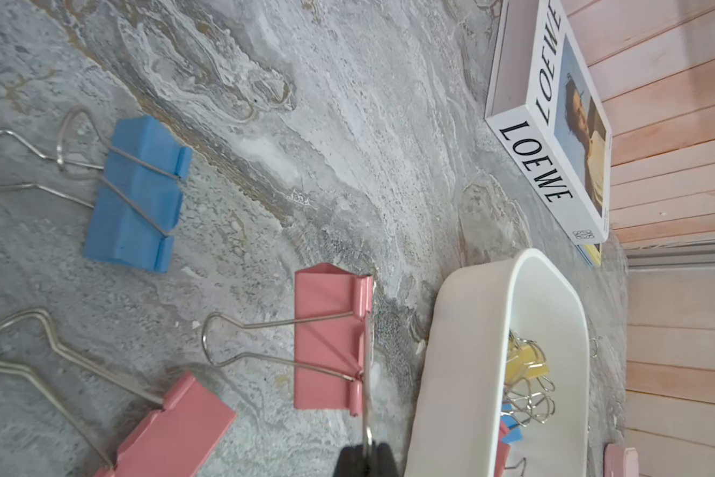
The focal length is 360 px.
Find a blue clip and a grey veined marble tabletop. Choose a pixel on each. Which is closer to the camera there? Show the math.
Blue clip: at (133, 189), depth ≈ 12.7 cm
Grey veined marble tabletop: at (248, 33), depth ≈ 18.2 cm
Depths: 12.7 < 18.2
Closer: blue clip
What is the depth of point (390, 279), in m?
0.24
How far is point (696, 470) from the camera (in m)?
0.60
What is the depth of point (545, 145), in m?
0.35
